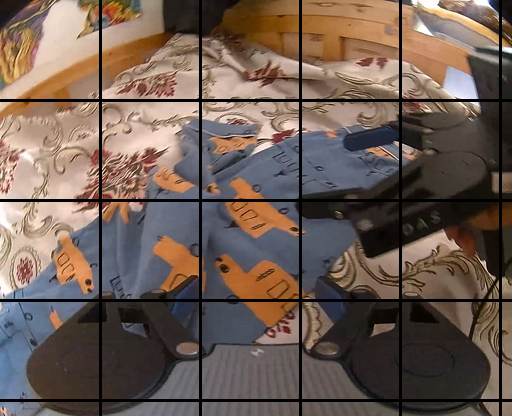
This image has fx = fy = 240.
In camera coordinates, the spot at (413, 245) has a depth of 19.9 cm.
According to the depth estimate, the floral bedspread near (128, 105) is 38.7 cm from the camera.
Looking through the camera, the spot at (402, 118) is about 17.5 cm away.
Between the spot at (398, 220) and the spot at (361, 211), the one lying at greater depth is the spot at (361, 211).
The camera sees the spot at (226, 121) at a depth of 37.4 cm.
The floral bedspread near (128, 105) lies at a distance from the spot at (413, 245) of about 52.8 cm.
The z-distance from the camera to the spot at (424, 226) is 9.1 cm.
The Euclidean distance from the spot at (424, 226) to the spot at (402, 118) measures 14.1 cm.
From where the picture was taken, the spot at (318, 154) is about 28.5 cm away.
